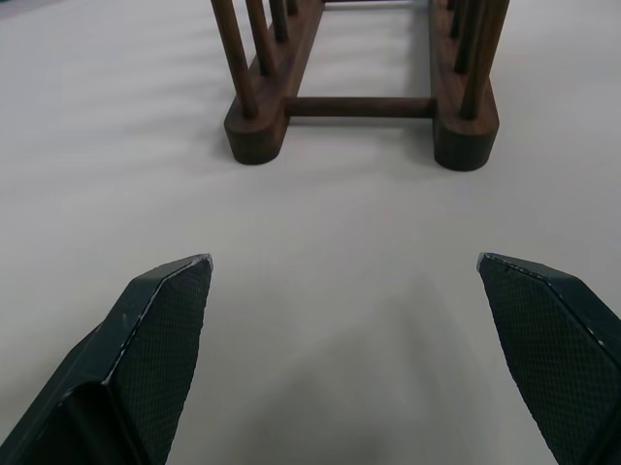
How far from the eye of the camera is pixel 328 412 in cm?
10.6

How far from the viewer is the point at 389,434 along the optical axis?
102 millimetres

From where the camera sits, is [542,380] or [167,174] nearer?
[542,380]

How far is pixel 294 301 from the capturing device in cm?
12.8

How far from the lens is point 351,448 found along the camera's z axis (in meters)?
0.101

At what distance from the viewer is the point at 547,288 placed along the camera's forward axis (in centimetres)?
7.4

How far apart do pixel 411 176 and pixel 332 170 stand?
1.38 inches

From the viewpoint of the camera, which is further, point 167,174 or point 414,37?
point 414,37

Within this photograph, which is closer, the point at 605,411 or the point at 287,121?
the point at 605,411

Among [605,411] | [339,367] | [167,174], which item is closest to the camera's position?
[605,411]

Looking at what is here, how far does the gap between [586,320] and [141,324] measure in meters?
0.076

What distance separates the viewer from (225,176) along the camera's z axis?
17.8cm

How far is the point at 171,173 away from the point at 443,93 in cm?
13.4

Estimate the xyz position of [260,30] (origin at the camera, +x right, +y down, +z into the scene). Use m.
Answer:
(-0.025, -0.102, 0.191)

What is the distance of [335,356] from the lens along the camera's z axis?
117mm

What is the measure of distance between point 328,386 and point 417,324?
34 mm

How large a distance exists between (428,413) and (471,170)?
10.8 centimetres

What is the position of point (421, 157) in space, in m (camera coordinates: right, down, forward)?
(0.051, -0.035, 0.175)

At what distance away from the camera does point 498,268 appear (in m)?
0.094

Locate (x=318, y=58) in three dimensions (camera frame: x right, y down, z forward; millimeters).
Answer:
(6, -115, 249)

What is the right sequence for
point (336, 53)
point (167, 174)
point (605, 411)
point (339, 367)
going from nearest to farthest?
point (605, 411), point (339, 367), point (167, 174), point (336, 53)

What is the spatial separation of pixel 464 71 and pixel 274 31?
12.0cm

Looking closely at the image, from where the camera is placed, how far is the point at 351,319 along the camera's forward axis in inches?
4.87
